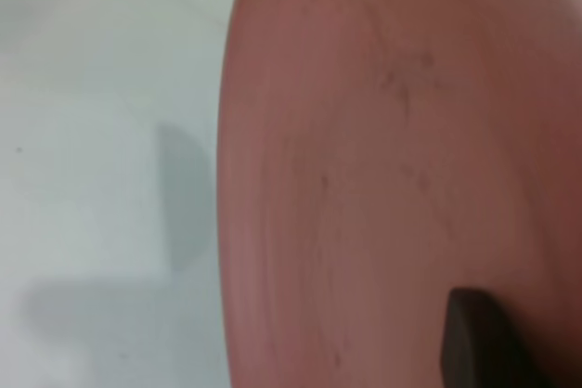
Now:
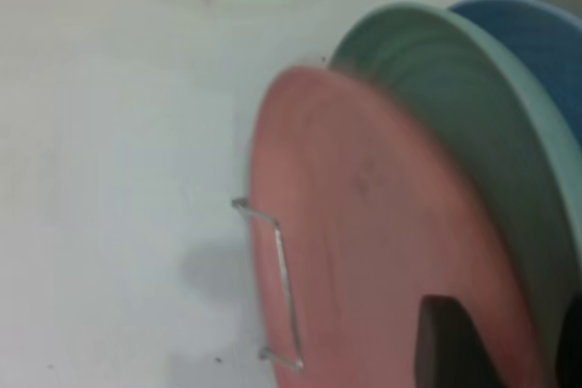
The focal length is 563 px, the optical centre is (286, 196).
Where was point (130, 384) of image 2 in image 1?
[193, 379]
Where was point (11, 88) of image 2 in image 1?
[107, 100]
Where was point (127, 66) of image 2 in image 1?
[208, 93]
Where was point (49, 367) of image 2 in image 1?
[123, 359]
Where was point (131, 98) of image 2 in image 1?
[209, 121]
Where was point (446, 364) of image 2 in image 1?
on the gripper
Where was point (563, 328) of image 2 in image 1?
on the gripper
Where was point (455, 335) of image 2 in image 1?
on the gripper
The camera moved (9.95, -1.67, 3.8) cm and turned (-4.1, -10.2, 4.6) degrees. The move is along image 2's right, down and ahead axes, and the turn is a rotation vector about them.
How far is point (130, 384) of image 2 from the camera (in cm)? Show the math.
Same point in image 1: (193, 379)
Lens distortion: small
With the camera's turn undone = (193, 379) rotated by (4.1, 10.2, -4.6) degrees = (308, 336)
Disparity in x = 308 - 130 = 178 px
Pixels from centre = 308 - 286 = 22 px
Depth = (focal length × move right - pixels from centre × move ahead) / disparity = (563 × 9.95 - 22 × 3.8) / 178 = (5601.85 - 83.6) / 178 = 5518.25 / 178 = 31.0 cm
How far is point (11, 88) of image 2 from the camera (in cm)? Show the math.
Same point in image 1: (107, 100)
Lens distortion: small
With the camera's turn undone = (107, 100) rotated by (4.1, 10.2, -4.6) degrees = (202, 73)
Disparity in x = 202 - 11 = 191 px
Pixels from centre = 202 - 286 = -84 px
Depth = (focal length × move right - pixels from centre × move ahead) / disparity = (563 × 9.95 - (-84) × 3.8) / 191 = (5601.85 - (-319.2)) / 191 = 5921.05 / 191 = 31.0 cm
